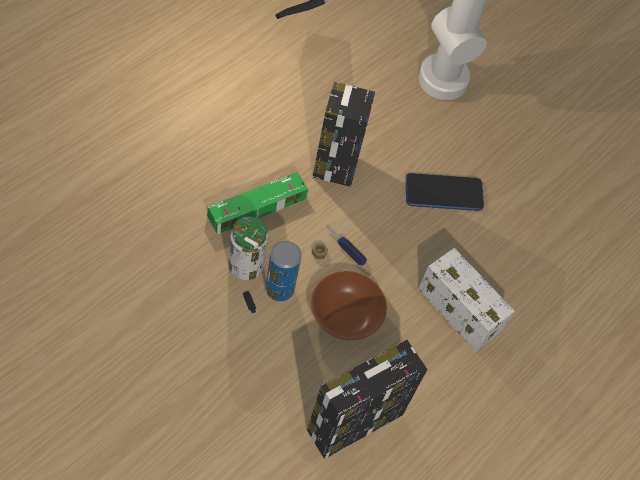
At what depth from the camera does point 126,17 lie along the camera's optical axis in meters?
2.105

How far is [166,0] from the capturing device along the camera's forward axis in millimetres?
2140

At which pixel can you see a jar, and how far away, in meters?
(247, 248), 1.733 meters

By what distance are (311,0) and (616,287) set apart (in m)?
0.788

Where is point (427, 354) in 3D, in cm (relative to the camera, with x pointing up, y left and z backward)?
(-20.3, -19.1, -180.3)

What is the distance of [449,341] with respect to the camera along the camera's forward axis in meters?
1.821

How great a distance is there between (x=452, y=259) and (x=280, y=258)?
0.314 metres

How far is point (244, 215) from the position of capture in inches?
73.43

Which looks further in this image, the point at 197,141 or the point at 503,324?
the point at 197,141

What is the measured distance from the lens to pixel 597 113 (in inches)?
83.61

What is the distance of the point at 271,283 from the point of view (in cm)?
177.4

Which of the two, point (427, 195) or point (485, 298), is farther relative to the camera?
point (427, 195)

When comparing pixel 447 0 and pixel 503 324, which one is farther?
pixel 447 0

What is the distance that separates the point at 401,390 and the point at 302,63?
31.74 inches

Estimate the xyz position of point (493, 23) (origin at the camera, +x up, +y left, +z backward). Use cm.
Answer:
(47.2, -37.8, -221.6)

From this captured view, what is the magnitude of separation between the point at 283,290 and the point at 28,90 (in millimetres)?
665

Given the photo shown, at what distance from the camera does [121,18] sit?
2.102 meters

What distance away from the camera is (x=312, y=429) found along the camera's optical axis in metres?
1.673
